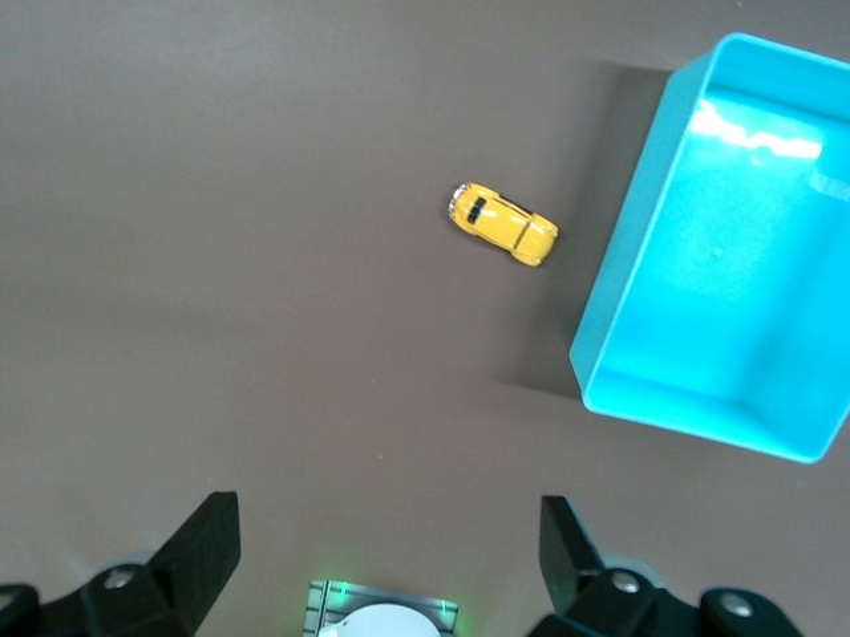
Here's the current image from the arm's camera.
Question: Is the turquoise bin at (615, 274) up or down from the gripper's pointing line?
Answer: up

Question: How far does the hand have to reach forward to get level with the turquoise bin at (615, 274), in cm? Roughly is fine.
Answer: about 31 centimetres

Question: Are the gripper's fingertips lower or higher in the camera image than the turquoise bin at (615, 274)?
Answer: lower

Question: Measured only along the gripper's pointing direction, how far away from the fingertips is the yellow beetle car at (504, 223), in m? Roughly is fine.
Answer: about 0.34 metres

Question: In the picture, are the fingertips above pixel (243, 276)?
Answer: no

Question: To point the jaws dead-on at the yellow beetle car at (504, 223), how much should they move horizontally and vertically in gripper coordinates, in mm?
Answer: right: 87 millimetres and up: 114 millimetres

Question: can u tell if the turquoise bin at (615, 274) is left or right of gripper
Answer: right

